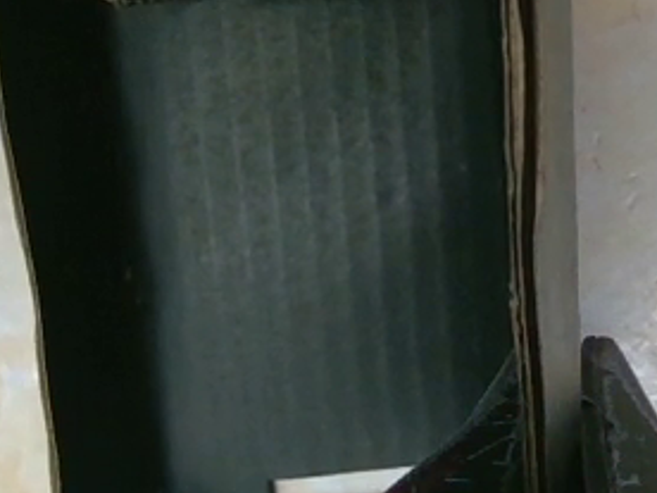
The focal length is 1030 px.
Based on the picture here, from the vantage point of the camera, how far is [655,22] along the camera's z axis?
19.4 centimetres

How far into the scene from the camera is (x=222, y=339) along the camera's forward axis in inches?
8.22

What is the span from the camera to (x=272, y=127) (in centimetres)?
20.0

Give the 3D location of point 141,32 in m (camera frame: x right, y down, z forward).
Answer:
(-0.032, -0.039, 0.200)

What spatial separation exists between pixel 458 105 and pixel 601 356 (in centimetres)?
7.8

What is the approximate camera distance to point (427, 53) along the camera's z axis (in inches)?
7.62

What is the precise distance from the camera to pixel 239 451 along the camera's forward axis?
0.213 meters

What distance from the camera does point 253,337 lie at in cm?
20.8

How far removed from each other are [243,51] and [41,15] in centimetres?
3.7

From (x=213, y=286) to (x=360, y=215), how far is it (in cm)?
3.1

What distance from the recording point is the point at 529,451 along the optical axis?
0.102 m

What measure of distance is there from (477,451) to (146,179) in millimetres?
120

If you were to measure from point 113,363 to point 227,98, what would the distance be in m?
0.055

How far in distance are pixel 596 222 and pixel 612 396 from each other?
0.096 m

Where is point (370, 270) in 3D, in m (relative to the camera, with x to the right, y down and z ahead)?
(0.009, 0.005, 0.203)

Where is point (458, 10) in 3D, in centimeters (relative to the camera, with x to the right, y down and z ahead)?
(2.4, -4.4, 19.1)

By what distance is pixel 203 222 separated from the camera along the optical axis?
0.205m

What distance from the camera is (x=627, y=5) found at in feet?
0.637
